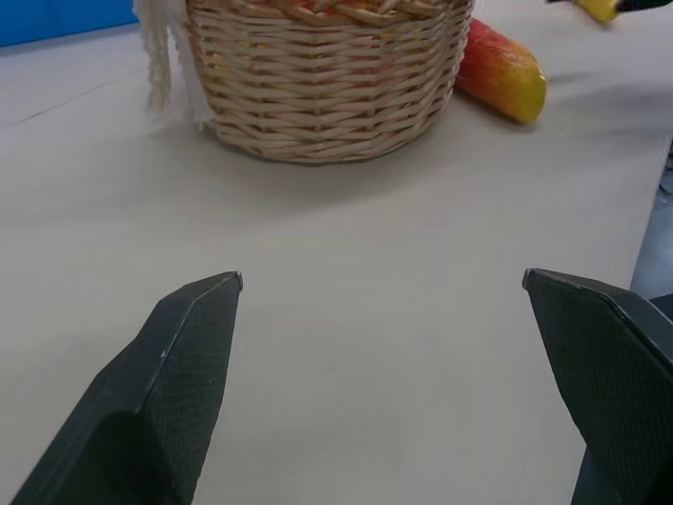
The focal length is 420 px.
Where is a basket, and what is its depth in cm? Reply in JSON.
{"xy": [321, 81], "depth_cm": 22.4}
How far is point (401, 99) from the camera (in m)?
0.244
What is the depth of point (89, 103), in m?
0.318
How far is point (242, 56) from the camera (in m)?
0.223
